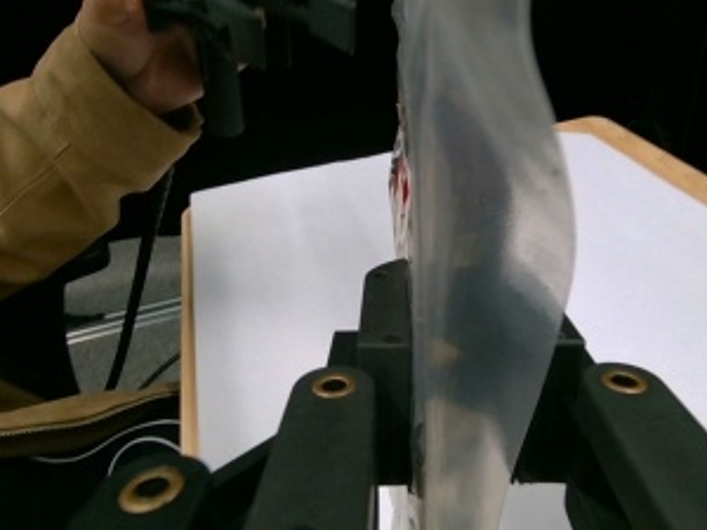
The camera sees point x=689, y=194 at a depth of 51 cm.
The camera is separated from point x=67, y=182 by 39 cm.
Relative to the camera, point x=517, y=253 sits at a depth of 6 cm.
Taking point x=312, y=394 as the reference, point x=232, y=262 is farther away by 44 cm.
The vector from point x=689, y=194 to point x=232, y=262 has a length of 48 cm.
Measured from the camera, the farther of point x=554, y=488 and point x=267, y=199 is point x=267, y=199.
